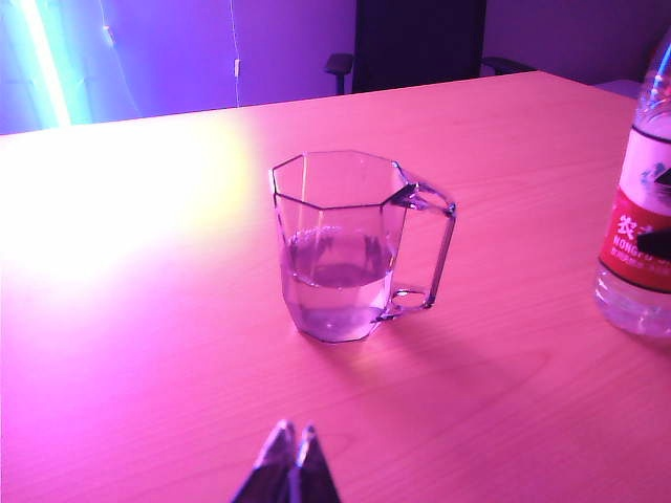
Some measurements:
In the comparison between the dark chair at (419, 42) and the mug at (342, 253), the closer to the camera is the mug.
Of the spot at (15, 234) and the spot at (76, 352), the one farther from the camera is the spot at (15, 234).
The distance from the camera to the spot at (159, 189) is four hundred ninety-one millimetres.
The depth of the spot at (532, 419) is two hundred sixty-three millimetres.
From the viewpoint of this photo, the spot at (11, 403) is two hundred sixty-six millimetres away.
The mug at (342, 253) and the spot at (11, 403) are two hundred four millimetres apart.
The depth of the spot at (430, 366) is two hundred ninety-five millimetres.
